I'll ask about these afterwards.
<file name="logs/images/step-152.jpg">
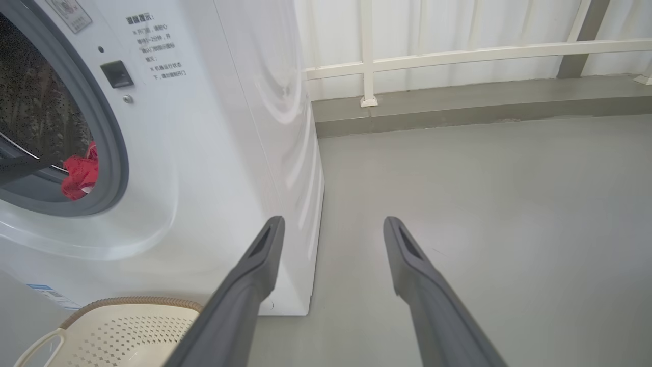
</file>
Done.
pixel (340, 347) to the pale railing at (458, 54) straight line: 109.2 centimetres
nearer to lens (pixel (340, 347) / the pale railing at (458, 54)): pixel (340, 347)
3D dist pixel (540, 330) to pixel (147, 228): 64.0 centimetres
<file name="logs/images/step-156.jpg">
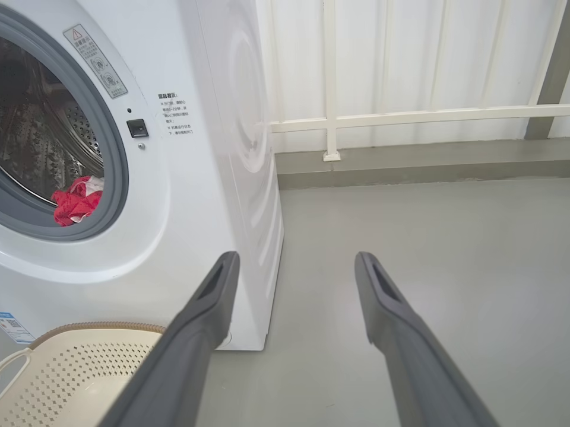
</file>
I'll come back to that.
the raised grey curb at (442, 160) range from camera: 114.6 centimetres
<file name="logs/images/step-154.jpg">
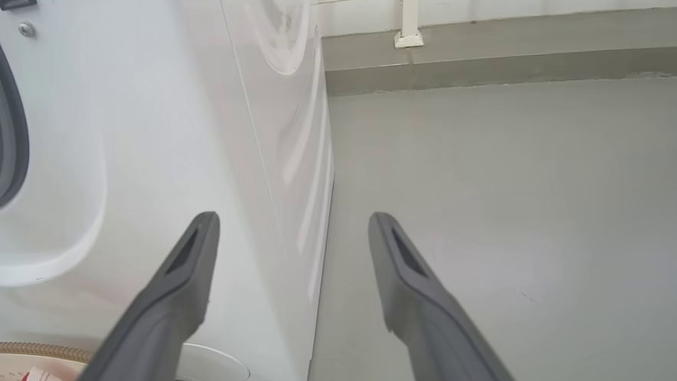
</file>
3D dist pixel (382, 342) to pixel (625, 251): 36.9 centimetres
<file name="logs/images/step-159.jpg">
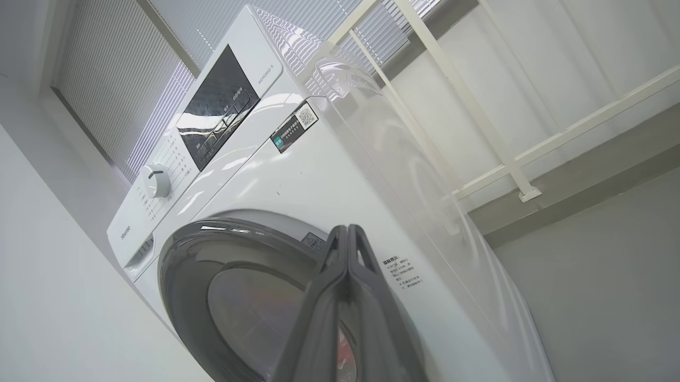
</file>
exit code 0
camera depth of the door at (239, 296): 44.0 centimetres
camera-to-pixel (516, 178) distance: 101.8 centimetres
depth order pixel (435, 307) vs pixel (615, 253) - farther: pixel (615, 253)
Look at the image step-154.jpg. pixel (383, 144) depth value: 82.6 centimetres
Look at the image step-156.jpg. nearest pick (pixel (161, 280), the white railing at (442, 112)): pixel (161, 280)
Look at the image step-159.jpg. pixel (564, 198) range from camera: 88.1 centimetres
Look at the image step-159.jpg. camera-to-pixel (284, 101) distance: 28.5 centimetres
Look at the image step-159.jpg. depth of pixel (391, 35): 105.9 centimetres
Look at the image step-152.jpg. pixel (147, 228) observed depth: 34.4 centimetres
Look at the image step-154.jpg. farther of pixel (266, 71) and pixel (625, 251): pixel (625, 251)
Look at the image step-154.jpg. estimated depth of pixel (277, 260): 30.3 centimetres
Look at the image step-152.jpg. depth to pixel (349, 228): 65.5 centimetres
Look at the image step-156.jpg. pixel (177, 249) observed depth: 42.7 centimetres
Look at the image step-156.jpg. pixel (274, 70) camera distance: 119.2 centimetres
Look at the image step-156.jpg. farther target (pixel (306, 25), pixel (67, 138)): pixel (306, 25)
